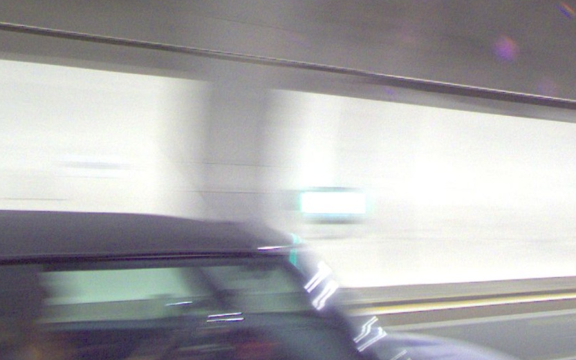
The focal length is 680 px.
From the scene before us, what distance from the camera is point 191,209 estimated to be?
9.92 m

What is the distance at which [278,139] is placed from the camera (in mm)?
10469

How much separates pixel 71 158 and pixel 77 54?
1.30 metres

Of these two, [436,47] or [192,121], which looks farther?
[436,47]

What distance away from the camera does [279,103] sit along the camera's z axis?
33.9 ft

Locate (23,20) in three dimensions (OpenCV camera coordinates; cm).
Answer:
(-317, -185, 858)

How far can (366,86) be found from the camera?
1088 cm

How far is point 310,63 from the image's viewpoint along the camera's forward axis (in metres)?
10.3

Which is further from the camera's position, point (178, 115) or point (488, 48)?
point (488, 48)

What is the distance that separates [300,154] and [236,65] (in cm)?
170

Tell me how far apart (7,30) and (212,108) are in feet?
9.08

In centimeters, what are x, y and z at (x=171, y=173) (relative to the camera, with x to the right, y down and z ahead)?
(-163, -8, 981)

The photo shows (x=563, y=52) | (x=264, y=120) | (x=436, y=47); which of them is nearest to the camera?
(x=264, y=120)

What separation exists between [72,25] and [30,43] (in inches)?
21.4

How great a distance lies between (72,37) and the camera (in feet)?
29.1

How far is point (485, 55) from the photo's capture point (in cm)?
1157

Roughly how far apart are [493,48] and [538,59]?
108cm

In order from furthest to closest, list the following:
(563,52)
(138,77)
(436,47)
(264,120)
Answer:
(563,52), (436,47), (264,120), (138,77)

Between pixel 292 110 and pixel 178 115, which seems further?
pixel 292 110

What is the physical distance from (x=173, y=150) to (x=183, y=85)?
882mm

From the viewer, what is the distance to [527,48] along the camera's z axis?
11799 millimetres

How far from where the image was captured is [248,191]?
10304 mm

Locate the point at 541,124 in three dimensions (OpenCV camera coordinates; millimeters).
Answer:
(4883, -1023, 12806)
